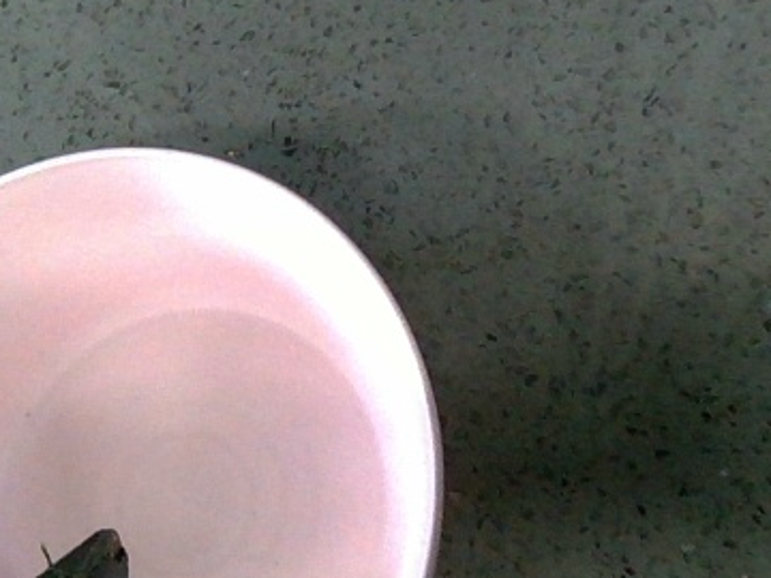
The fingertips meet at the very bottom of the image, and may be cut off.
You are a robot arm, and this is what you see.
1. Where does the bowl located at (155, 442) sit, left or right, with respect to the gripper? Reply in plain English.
With respect to the fingers, the bowl located at (155, 442) is located on the left.
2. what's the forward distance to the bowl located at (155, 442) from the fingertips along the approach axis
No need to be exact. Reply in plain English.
Moving straight along its axis, the tool tip reaches the level of the bowl located at (155, 442) after 3 inches.
